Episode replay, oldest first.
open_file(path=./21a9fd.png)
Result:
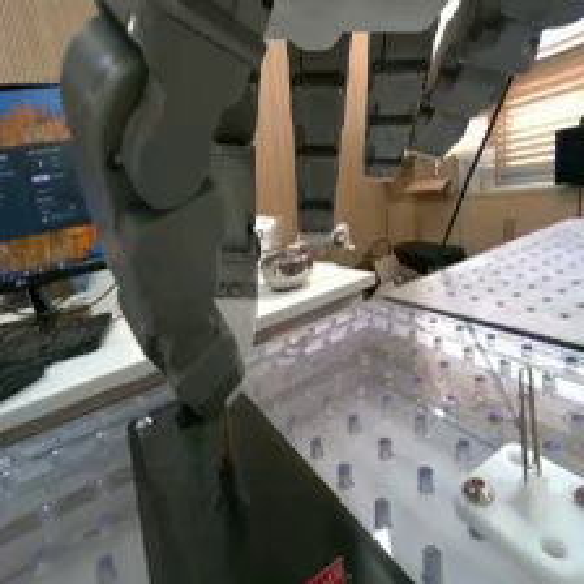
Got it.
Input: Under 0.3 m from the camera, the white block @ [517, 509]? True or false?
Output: True.
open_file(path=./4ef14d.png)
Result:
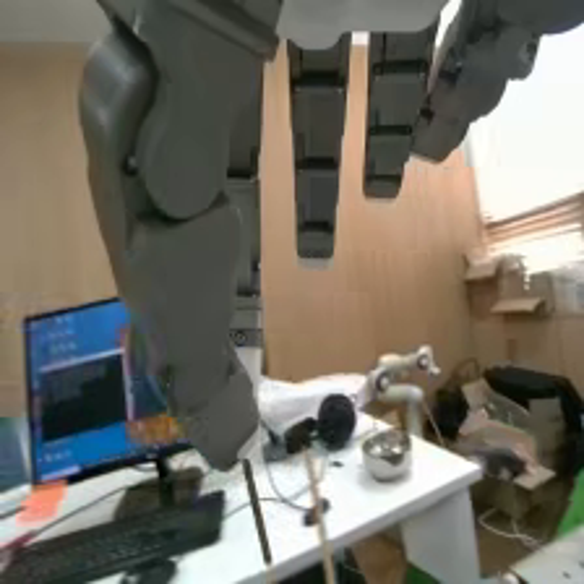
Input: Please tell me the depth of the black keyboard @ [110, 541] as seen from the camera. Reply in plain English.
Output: Roughly 0.726 m from the viewpoint.
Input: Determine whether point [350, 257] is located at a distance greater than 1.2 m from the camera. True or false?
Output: True.
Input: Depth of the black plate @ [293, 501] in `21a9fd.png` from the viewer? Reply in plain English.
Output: I'd say 0.140 m.
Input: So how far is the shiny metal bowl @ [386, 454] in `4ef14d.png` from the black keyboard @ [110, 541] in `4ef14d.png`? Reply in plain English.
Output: My estimate is 0.587 m.
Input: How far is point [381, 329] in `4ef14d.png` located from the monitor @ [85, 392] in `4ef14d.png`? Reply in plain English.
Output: Roughly 2.386 m in a straight line.
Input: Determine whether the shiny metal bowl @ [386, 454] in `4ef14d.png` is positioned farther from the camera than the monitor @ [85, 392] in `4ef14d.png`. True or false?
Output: False.
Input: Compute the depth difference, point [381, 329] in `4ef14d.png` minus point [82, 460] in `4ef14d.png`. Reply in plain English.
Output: Just about 2.067 m.
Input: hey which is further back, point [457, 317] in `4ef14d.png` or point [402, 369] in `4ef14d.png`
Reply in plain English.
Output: Looks like point [457, 317] in `4ef14d.png`.
